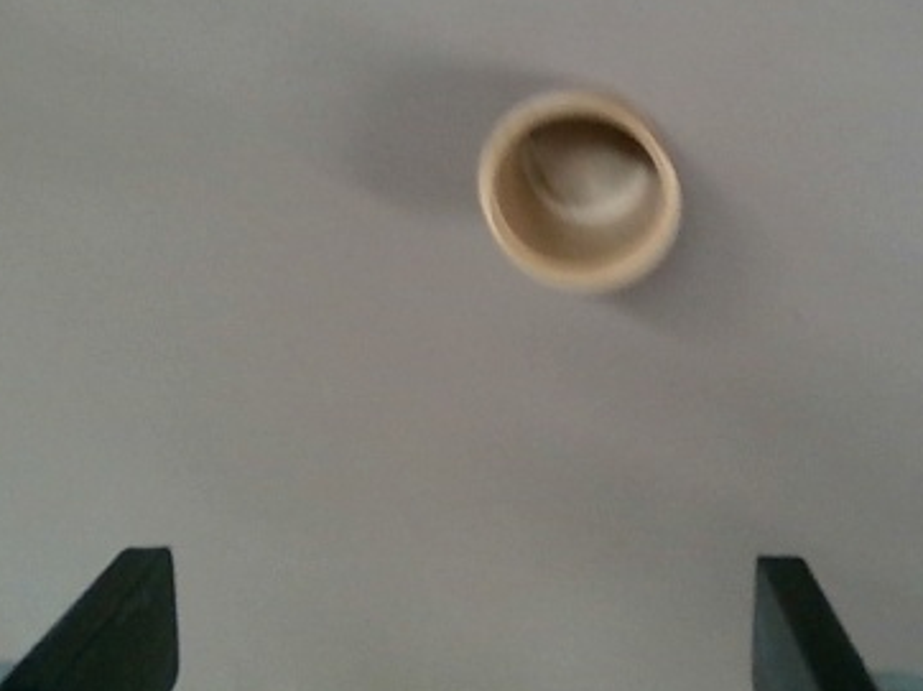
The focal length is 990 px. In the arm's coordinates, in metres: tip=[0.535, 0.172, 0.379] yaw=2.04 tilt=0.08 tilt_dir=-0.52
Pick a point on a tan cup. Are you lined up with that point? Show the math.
Tan cup: at (574, 174)
Where the gripper would land: (551, 250)
Gap right in the image: about 0.008 m
Gap up in the image: about 0.024 m
Image right, in the arm's axes = (cos(yaw), sin(yaw)) = (cos(2.04), sin(2.04)) = (-0.452, 0.892)
Image up, in the arm's axes = (-sin(yaw), cos(yaw)) = (-0.892, -0.452)
Move = gap right * image right + gap up * image up = 0.008 * (-0.452, 0.892) + 0.024 * (-0.892, -0.452) = (-0.025, -0.004) m
Target = tip + move = (0.535, 0.172) + (-0.025, -0.004) = (0.510, 0.168) m
Length of the move = sqrt((-0.025)^2 + (-0.004)^2) = 0.025 m
Lined up (within 0.02 m)? 0.025 >= 0.02, so no
